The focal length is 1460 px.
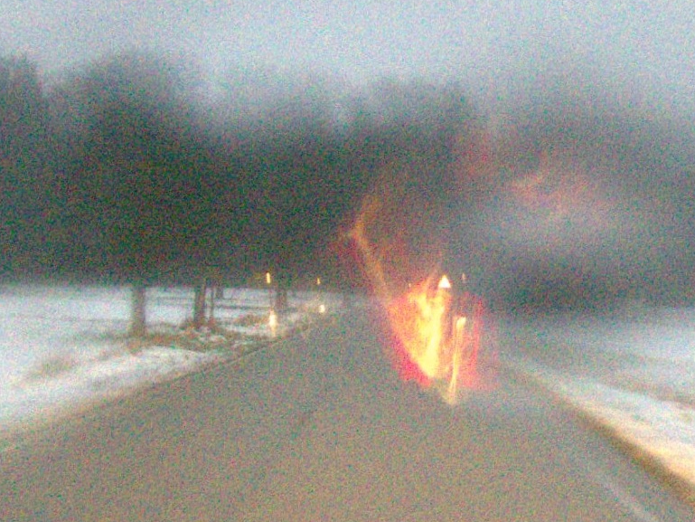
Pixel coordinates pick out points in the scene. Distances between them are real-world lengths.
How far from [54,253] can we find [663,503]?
33341 millimetres

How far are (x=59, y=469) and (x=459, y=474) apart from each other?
362 centimetres

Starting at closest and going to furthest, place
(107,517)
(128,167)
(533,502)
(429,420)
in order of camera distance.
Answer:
(107,517) → (533,502) → (429,420) → (128,167)

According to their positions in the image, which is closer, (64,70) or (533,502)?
(533,502)

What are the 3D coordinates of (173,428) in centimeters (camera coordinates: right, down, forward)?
(-198, 183, 1684)

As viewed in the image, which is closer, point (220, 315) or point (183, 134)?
point (183, 134)

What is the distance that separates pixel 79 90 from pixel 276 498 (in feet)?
106

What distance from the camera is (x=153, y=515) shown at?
33.9ft

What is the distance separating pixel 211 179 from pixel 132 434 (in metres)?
27.2

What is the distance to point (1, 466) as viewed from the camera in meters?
13.6

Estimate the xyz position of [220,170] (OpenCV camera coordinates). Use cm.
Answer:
(-375, -257, 4388)

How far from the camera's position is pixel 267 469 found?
12900 millimetres

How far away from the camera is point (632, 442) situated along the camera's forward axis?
15.1 metres

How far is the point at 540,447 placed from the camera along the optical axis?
14.8m

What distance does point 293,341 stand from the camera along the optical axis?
52531 mm

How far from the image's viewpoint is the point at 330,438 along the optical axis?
15842 millimetres

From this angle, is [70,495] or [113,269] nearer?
[70,495]

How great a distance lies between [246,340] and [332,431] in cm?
3756

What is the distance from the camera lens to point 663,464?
1330 centimetres

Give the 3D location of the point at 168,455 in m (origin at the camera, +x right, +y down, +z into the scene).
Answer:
(-1.68, 1.74, 13.80)

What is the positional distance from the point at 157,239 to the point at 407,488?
3285 cm

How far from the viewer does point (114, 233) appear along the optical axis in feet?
144

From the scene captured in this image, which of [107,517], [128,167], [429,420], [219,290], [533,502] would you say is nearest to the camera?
[107,517]
